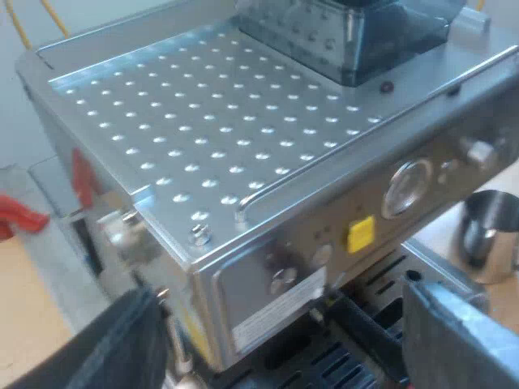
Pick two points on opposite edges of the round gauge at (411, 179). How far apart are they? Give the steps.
Physical size ≈ 4.4 cm
Edge pixels: (388, 218), (425, 158)
Size in the image = √((425 − 388)² + (218 − 158)²) = 70 px
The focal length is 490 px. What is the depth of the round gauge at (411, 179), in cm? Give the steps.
Distance = focal length × physical size ÷ size in the image = 490 × 4.4 ÷ 70 = 30.8 cm
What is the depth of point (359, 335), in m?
0.482
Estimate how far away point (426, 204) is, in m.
0.349
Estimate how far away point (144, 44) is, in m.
0.374
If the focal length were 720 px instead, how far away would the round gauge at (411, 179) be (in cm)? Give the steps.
Distance = focal length × physical size ÷ size in the image = 720 × 4.4 ÷ 70 = 45.3 cm
